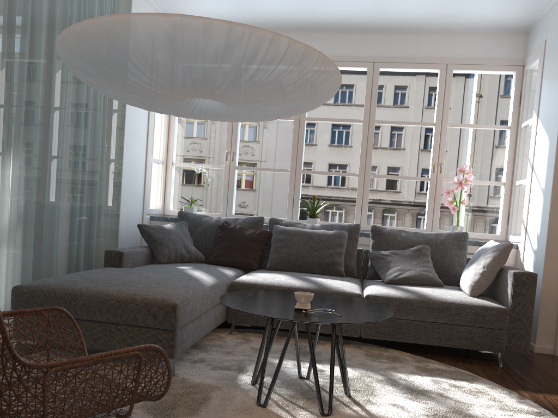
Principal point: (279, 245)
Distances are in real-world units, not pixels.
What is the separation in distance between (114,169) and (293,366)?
7.61 ft

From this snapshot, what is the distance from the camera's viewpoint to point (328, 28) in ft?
15.6

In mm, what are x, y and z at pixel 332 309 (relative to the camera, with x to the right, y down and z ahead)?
(252, 301, 2259)

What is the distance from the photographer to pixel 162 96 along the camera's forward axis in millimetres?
2413

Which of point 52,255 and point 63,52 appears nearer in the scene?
point 63,52

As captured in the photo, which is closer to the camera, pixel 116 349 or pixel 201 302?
pixel 116 349

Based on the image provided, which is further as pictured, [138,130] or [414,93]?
[414,93]

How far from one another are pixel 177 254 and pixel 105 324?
1.47 m

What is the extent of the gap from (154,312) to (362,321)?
1.11 metres

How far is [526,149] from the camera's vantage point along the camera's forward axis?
24.6 meters

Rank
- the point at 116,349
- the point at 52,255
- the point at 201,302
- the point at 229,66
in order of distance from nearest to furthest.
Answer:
the point at 229,66
the point at 116,349
the point at 201,302
the point at 52,255

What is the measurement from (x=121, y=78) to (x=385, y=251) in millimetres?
2538

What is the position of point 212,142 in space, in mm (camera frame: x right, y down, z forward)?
(-8769, -13459, 63306)

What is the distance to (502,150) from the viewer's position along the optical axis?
4978 cm

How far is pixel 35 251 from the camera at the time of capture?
3114 millimetres

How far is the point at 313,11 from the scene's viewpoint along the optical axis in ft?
14.5

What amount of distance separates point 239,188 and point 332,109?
15418 millimetres

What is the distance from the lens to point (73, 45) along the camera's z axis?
6.97ft

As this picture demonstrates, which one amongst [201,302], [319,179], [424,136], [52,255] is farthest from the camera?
[319,179]

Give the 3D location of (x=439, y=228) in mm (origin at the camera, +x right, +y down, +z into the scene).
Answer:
(18247, -1921, 54791)

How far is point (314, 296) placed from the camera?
2611 millimetres

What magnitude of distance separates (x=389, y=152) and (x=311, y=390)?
5747 cm

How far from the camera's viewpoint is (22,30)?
112 inches
